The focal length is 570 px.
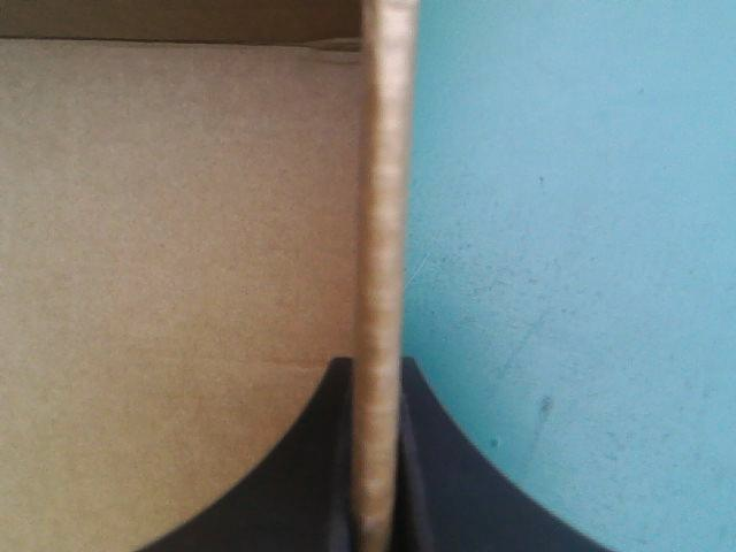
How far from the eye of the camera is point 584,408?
1.135 ft

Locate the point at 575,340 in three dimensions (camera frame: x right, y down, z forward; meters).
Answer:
(0.130, 0.057, 0.356)

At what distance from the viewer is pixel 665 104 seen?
38.0 cm

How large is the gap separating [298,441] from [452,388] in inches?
11.44

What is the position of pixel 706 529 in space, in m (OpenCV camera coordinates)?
(0.191, 0.157, 0.320)

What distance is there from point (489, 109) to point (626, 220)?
118mm

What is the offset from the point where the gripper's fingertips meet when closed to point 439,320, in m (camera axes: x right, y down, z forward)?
(0.047, 0.015, 0.251)

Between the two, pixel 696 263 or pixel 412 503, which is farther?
pixel 696 263

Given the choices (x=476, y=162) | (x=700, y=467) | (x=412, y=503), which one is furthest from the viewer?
(x=476, y=162)

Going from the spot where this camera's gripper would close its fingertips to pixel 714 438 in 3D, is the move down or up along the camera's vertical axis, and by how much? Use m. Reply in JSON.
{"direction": "down", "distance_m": 0.077}

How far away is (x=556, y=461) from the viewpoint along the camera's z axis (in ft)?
1.121

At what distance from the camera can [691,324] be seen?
0.347m

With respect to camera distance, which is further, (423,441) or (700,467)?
(700,467)

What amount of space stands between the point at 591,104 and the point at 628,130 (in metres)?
0.030

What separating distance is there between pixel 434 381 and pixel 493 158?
157 mm

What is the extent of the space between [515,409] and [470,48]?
25.3cm

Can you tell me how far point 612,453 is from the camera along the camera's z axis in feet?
1.108

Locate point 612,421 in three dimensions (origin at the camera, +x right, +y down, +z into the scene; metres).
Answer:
(0.147, 0.103, 0.342)

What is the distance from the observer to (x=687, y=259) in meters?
0.356

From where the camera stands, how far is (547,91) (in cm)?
39.7

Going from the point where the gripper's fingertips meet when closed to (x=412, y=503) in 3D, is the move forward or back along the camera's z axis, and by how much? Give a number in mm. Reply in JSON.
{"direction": "back", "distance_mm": 52}

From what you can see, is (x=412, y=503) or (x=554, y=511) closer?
(x=412, y=503)

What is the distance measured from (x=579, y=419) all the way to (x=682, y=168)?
0.174 meters

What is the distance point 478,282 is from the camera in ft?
1.230

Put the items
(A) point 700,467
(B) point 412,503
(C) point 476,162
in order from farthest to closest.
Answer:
(C) point 476,162
(A) point 700,467
(B) point 412,503

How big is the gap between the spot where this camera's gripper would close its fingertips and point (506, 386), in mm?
255

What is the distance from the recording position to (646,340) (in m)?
0.349
